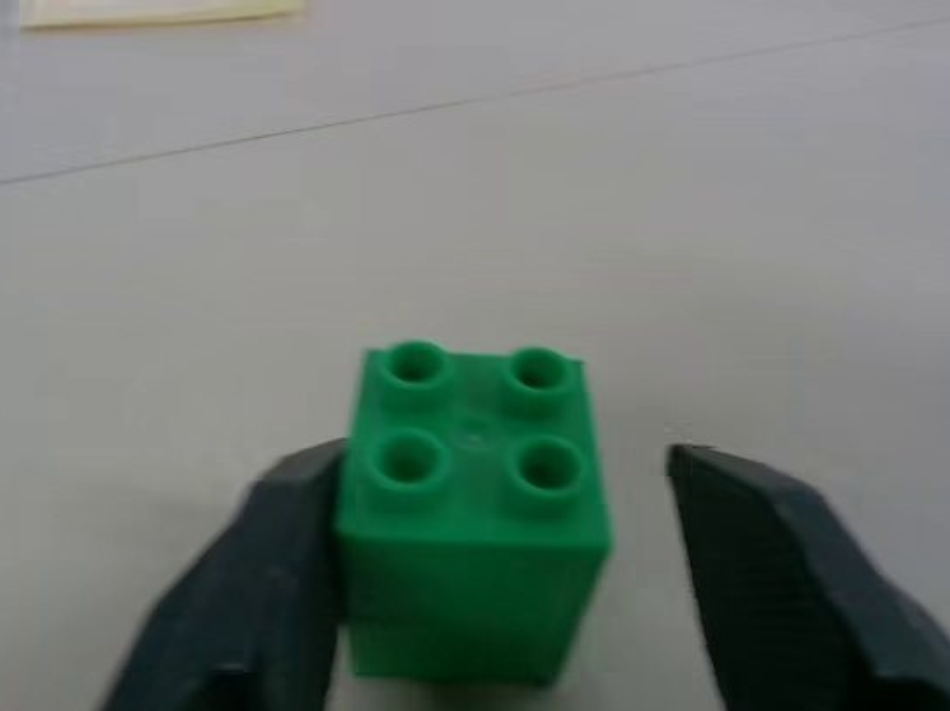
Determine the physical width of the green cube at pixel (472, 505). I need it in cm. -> 3.2 centimeters
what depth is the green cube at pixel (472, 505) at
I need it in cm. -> 7.8 centimeters
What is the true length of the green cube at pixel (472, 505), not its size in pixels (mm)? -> 46 millimeters
